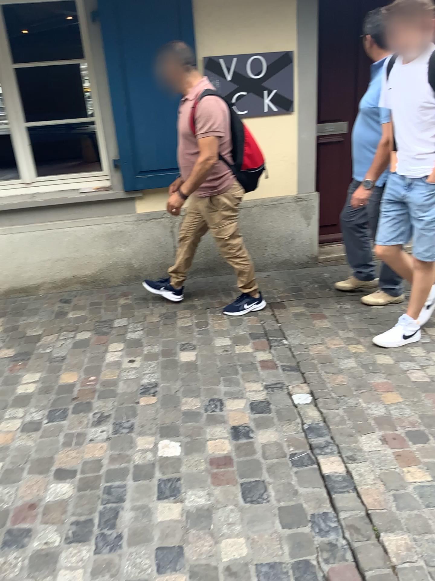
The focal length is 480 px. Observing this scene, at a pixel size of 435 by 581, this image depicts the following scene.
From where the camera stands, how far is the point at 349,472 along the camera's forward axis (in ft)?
6.00

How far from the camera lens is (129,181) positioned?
3.22 m

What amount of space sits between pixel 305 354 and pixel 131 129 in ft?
5.86

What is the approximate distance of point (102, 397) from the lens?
2.34 meters

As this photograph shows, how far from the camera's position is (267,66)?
10.5 feet

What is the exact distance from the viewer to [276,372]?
2484 millimetres

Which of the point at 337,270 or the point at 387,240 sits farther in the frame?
the point at 337,270

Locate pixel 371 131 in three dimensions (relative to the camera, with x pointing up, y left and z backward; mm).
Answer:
(858, -874, -2721)

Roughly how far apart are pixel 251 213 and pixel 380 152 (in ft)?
4.48

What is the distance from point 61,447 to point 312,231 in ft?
8.21

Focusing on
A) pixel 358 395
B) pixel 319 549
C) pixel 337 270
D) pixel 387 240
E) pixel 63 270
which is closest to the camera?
pixel 319 549

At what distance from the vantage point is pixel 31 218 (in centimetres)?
323

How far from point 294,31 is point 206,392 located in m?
2.41

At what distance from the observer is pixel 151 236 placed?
3.43 meters

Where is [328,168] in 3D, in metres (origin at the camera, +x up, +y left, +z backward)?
(0.92, -0.88, -3.81)

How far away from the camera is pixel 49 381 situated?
2.49 m

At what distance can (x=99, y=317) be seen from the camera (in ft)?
10.2

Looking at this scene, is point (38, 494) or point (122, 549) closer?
point (122, 549)

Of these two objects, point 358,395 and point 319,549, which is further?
point 358,395

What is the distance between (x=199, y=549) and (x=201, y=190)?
182 centimetres

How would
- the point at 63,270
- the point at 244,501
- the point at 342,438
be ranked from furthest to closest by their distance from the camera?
1. the point at 63,270
2. the point at 342,438
3. the point at 244,501

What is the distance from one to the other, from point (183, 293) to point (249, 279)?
53 centimetres

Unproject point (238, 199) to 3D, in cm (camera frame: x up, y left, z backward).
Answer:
(51, -13, -293)
